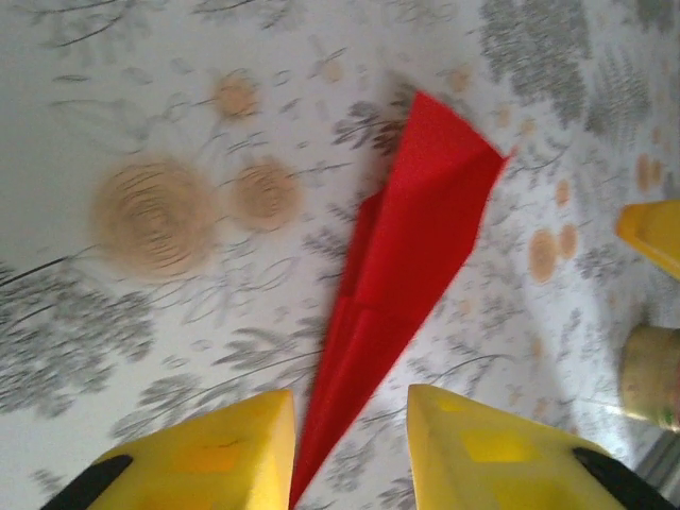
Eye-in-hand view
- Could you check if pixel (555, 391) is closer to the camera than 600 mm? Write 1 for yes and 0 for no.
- 1
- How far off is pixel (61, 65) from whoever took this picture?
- Somewhere near 12.2 cm.
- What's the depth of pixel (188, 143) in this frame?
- It's about 14.5 cm away.
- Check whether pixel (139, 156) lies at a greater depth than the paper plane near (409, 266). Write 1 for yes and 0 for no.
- 0
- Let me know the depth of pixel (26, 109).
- Estimated at 11.7 cm.
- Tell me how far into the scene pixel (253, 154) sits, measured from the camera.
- Pixel (253, 154) sits about 16.1 cm away.
